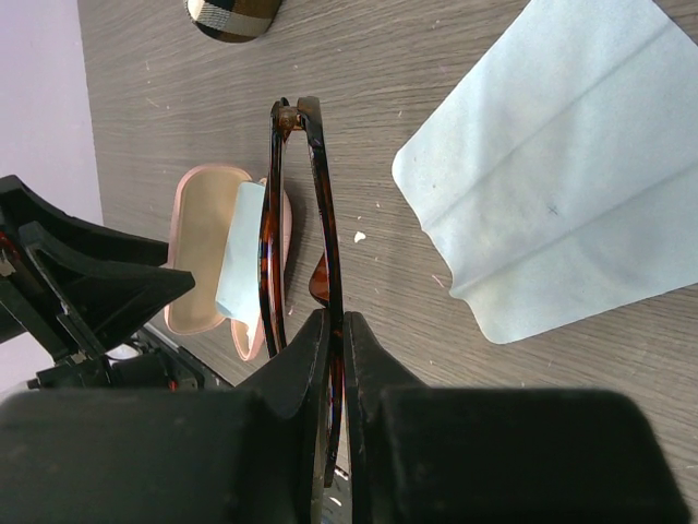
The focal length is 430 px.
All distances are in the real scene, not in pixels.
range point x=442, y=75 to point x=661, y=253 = 133 mm
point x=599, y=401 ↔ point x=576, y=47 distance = 192 mm
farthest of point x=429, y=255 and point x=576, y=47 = point x=429, y=255
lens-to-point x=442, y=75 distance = 224 mm
